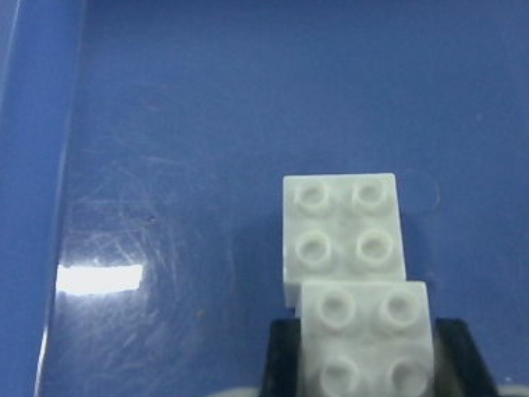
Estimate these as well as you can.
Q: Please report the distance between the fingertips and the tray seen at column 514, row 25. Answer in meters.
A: 0.140 meters
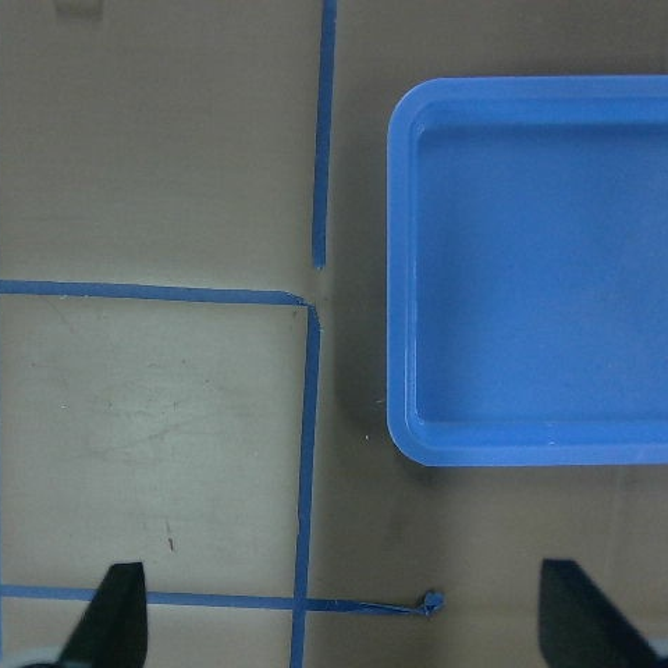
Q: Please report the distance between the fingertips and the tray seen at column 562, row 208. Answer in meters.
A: 0.385 meters
